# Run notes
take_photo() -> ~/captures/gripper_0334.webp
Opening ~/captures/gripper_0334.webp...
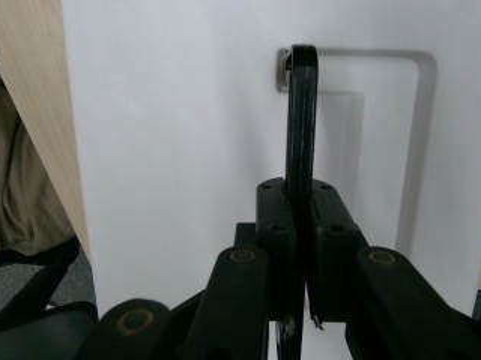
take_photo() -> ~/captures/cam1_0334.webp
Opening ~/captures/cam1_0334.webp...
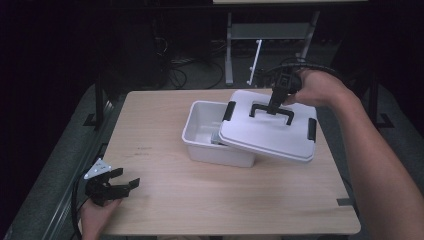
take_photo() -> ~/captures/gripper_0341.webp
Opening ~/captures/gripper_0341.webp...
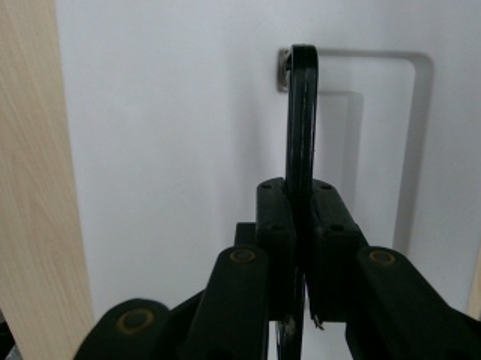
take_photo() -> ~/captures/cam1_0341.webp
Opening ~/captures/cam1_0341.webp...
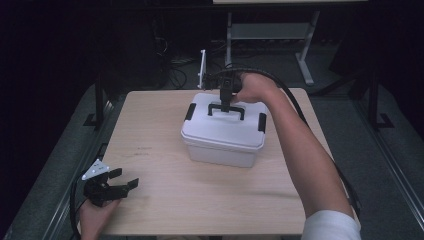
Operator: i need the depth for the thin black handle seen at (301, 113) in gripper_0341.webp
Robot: I'd estimate 8.7 centimetres.
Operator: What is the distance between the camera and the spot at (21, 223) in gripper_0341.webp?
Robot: 31.2 centimetres or so.
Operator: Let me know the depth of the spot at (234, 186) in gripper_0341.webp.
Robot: The spot at (234, 186) in gripper_0341.webp sits about 28.5 centimetres away.
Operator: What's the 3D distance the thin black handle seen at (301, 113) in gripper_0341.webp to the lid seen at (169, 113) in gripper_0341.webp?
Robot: Just about 20.6 centimetres.
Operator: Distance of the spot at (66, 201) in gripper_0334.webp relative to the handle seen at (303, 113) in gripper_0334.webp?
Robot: Close to 34.5 centimetres.
